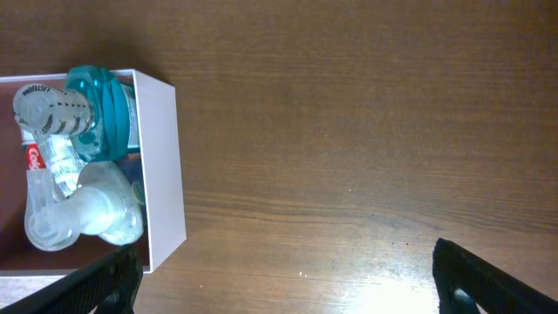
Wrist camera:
<question>Between point column 29, row 221 and point column 357, row 20, which is at greater depth? Tell me briefly.</question>
<answer>Probably point column 357, row 20.</answer>
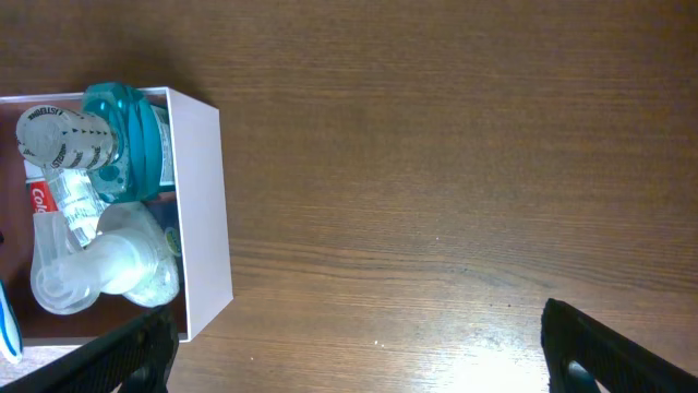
<question>Between point column 322, row 253 and point column 178, row 149, which is at greater depth? Tell me briefly.</question>
<answer>Probably point column 322, row 253.</answer>
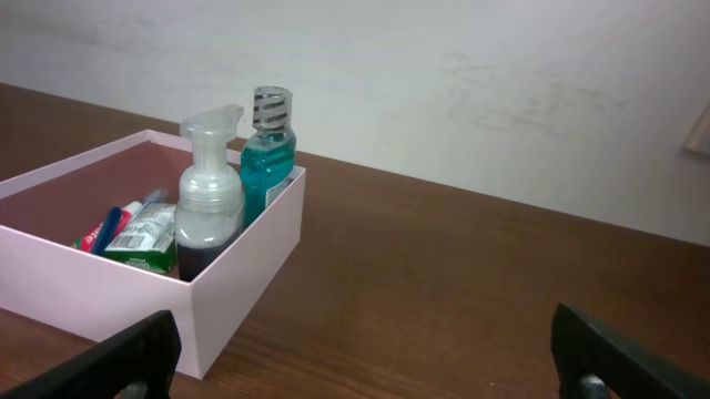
<question>Between point column 297, row 307 and point column 28, row 275, which is at greater depth? Tell me briefly.</question>
<answer>Probably point column 297, row 307.</answer>
